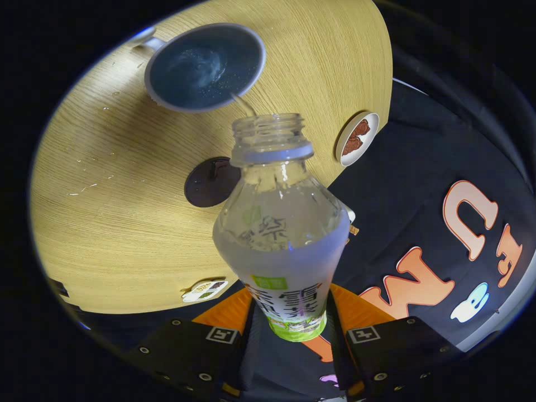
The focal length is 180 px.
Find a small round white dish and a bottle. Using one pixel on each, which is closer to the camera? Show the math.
Small round white dish: at (373, 120), depth: about 40.9 cm
Bottle: at (281, 226), depth: about 6.8 cm
Compare the depths: 6.8 < 40.9
Closer to the camera: bottle
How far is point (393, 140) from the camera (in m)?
0.631
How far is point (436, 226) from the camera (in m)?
0.497
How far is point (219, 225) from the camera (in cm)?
7.8
